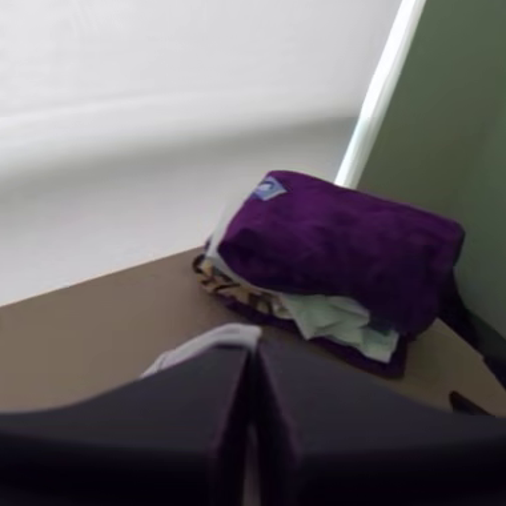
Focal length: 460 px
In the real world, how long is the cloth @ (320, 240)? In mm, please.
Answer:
291 millimeters
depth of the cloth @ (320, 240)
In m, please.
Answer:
0.555 meters
